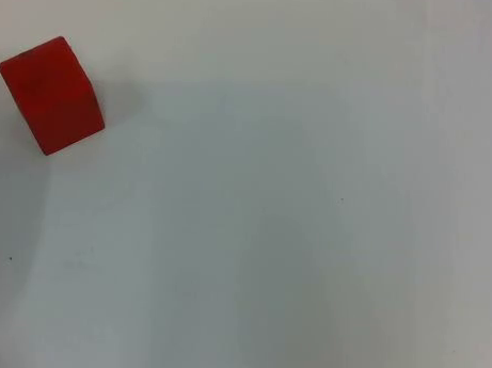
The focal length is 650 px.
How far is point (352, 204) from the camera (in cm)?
44.1
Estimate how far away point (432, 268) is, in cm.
42.1
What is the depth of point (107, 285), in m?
0.424
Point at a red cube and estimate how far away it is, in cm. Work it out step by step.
Position in the image: (51, 89)
Opposite edges: (31, 49), (76, 139)
Size in the image = sqrt((76 - 31)**2 + (139 - 49)**2) = 101 px
Actual size ~ 6.6 cm
Depth = focal length * actual size / size in the image = 650 * 6.6 / 101 = 42.5 cm
